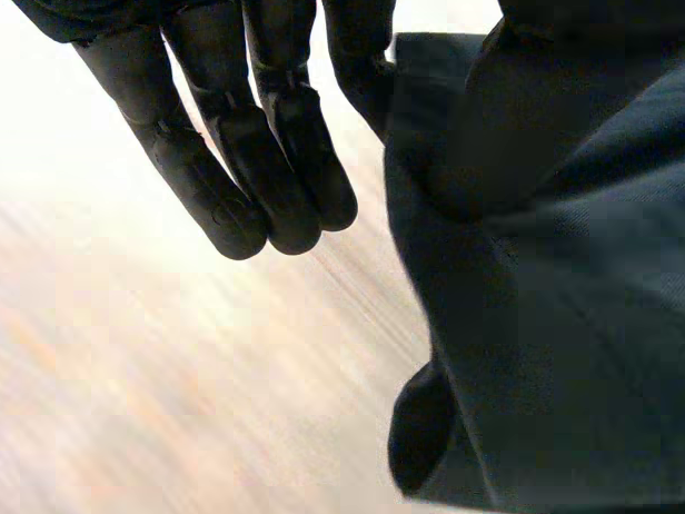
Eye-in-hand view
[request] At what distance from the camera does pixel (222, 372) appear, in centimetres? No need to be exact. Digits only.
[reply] 57
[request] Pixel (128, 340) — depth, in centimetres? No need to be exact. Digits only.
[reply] 55
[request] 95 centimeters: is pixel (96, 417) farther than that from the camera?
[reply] No.
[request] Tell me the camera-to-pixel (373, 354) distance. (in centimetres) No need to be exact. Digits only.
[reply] 61
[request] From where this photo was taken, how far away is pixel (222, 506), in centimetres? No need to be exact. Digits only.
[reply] 55
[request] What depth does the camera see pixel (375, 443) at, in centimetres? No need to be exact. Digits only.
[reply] 60
